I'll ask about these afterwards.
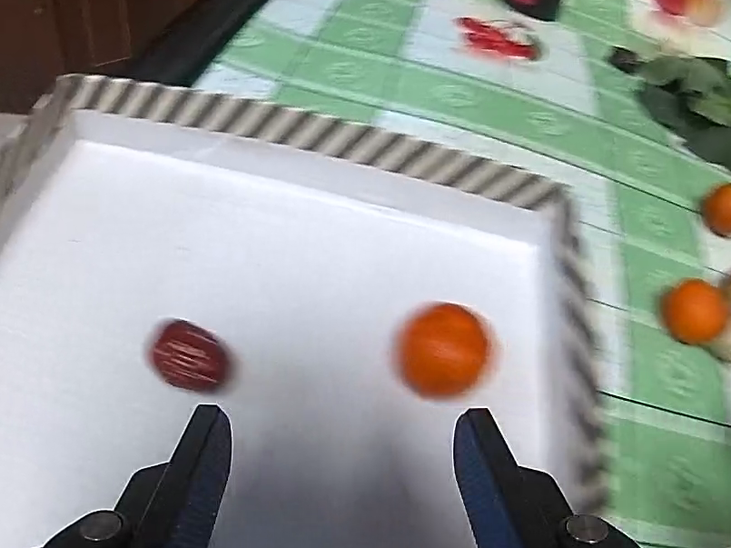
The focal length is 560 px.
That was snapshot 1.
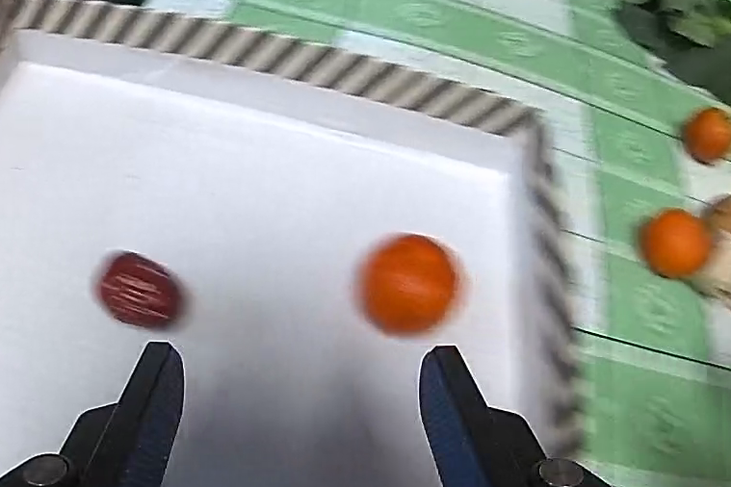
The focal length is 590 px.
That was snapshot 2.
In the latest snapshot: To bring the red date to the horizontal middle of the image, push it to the right.
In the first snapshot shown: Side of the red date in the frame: left.
